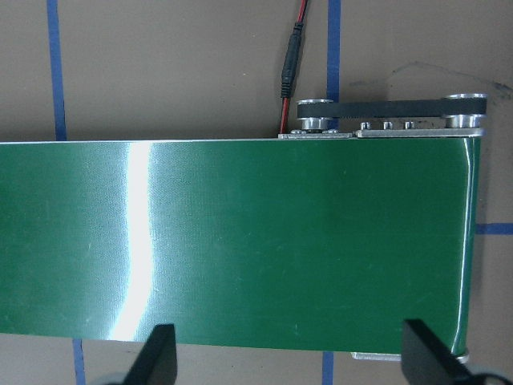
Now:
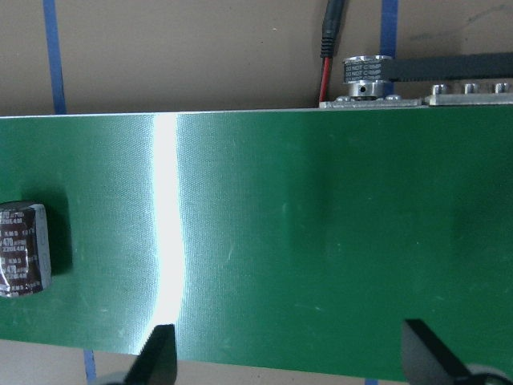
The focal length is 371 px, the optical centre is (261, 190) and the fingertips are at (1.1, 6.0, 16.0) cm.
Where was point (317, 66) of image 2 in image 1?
[277, 103]
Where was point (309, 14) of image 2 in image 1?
[271, 64]
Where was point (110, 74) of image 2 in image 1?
[106, 107]
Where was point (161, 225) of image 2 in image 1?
[133, 230]
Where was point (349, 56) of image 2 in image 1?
[301, 98]
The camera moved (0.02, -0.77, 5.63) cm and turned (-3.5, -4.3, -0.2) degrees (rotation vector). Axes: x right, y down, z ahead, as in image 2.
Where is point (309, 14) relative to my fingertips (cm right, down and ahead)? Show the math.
Match in image 1: (271, 64)
Lens distortion: small
With the camera's turn undone = (271, 64) rotated by (3.5, 4.3, 0.2) degrees = (300, 38)
Parallax in y = 38 - 14 = 24 px
Pixels from centre = 38 - 190 = -152 px
Depth = (focal length * move down - pixels from centre * move ahead) / parallax = (371 * (-0.77) - (-152) * 5.63) / 24 = (-285.67 - (-855.76)) / 24 = 570.09 / 24 = 23.8 cm
Right of the camera = (x - centre x) * depth / focal length = (309 - 261) * 23.8 / 371 = 3.1 cm
Down from the camera = (y - centre y) * depth / focal length = (14 - 190) * 23.8 / 371 = -11.3 cm
Offset = (right, down, depth) - fingertips = (3.1, -11.3, 23.8) - (1.1, 6.0, 16.0) = (2.0, -17.3, 7.8) cm
If I closed now, would that point be between the fingertips? no
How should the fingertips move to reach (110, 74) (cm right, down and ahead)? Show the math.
Match in image 1: (106, 107)
Lens distortion: small
With the camera's turn undone = (106, 107) rotated by (3.5, 4.3, 0.2) degrees = (136, 85)
Parallax in x = 136 - 110 = 26 px
Pixels from centre = 136 - 261 = -125 px
Depth = (focal length * move right - pixels from centre * move ahead) / parallax = (371 * 0.02 - (-125) * 5.63) / 26 = (7.42 - (-703.75)) / 26 = 711.17 / 26 = 27.4 cm
Right of the camera = (x - centre x) * depth / focal length = (110 - 261) * 27.4 / 371 = -11.2 cm
Down from the camera = (y - centre y) * depth / focal length = (74 - 190) * 27.4 / 371 = -8.6 cm
Offset = (right, down, depth) - fingertips = (-11.2, -8.6, 27.4) - (1.1, 6.0, 16.0) = (-12.3, -14.6, 11.4) cm
If I closed now, would that point be between the fingertips? no
